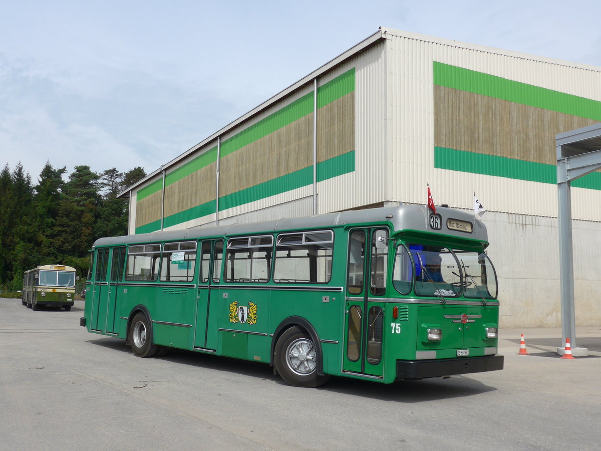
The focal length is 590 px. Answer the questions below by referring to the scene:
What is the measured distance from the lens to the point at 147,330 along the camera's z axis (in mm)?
13242

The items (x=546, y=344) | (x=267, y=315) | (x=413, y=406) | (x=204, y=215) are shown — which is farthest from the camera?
(x=204, y=215)

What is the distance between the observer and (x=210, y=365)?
39.8 ft

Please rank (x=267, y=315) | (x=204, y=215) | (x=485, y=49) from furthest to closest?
(x=204, y=215) > (x=485, y=49) > (x=267, y=315)

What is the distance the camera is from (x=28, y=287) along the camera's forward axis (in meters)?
40.3

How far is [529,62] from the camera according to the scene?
26109 millimetres

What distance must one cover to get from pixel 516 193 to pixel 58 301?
2746 centimetres

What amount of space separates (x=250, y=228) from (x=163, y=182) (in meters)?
35.6

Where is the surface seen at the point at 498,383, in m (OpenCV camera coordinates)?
(3.43, 2.73, 10.20)

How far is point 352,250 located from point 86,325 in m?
10.1

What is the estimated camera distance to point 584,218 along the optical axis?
26.9m

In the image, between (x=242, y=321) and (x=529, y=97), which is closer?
(x=242, y=321)

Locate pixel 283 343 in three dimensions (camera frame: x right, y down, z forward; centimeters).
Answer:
(-28, 195, 973)

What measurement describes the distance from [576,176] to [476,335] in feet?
28.2

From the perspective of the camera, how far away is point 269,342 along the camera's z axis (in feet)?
33.1

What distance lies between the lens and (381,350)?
8.27 meters

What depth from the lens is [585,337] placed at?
68.4ft

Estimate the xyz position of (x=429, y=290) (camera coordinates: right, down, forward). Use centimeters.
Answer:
(185, 94, 844)

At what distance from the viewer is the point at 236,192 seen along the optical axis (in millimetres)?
33125

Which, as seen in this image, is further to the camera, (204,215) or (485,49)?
(204,215)

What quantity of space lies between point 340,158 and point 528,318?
10350 millimetres

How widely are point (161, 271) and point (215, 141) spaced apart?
79.1ft

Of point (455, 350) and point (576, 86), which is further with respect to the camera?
point (576, 86)
